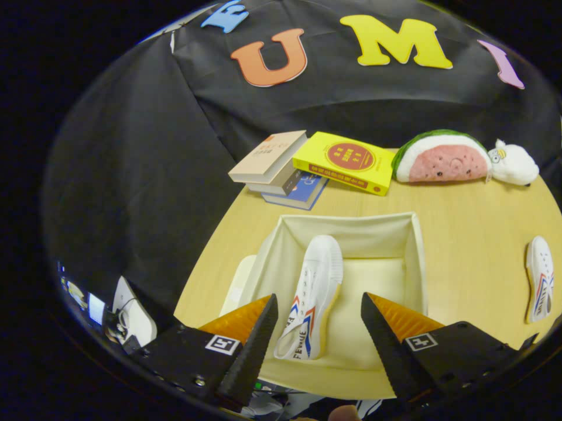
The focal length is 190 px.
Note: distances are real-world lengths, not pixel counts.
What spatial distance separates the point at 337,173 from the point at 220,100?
73.7cm

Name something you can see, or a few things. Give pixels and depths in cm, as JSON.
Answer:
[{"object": "wooden table", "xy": [475, 234], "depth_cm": 23.6}, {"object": "open box", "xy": [418, 257], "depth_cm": 15.0}, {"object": "yellow book", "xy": [346, 162], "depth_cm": 45.7}, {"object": "watermelon cushion", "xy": [441, 158], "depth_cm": 31.5}]

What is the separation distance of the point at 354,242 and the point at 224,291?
0.34m

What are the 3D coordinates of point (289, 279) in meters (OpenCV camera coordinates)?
(0.009, 0.122, 0.277)

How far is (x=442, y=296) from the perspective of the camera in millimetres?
201

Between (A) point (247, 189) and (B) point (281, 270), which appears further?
(A) point (247, 189)

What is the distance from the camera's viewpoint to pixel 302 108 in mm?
650

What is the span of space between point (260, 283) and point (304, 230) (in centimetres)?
11.2

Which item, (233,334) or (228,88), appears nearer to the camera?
(233,334)

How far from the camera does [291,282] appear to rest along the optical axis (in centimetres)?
28.1

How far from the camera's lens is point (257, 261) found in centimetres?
24.8

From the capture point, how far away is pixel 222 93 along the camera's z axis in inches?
27.59

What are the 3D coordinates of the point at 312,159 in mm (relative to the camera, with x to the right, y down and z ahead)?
(79, -155, 481)

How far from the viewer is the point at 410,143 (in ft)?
1.21

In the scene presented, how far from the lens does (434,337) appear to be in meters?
0.05

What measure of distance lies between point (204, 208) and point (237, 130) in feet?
1.57

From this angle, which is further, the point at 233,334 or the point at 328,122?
the point at 328,122

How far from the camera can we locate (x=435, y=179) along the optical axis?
35.8 centimetres
